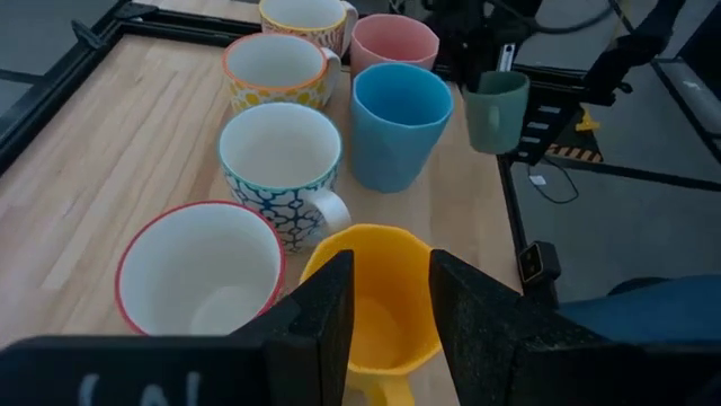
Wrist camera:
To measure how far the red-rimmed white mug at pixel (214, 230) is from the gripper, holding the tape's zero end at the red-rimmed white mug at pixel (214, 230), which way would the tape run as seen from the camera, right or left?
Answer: right
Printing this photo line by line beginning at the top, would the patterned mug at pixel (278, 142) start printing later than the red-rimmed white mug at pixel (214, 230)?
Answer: no
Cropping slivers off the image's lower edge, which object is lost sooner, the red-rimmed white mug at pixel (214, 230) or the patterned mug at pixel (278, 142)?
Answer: the red-rimmed white mug
